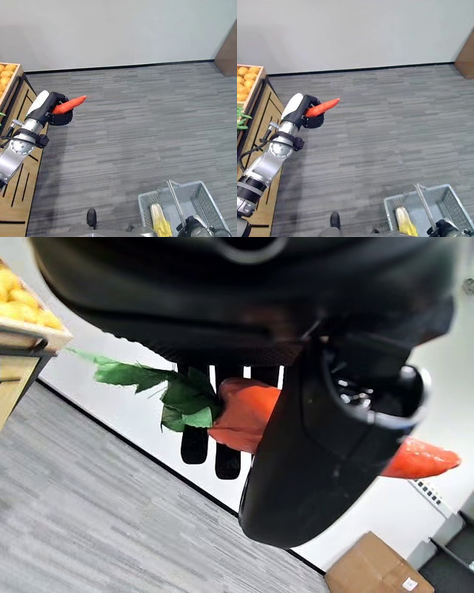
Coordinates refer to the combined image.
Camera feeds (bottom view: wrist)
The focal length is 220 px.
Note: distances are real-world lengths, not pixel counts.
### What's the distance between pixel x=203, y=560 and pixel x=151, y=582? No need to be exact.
About 0.39 meters

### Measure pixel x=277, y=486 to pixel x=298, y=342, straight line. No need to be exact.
About 0.04 meters

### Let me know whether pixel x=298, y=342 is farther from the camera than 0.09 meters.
No

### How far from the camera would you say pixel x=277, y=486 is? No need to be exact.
About 0.07 meters

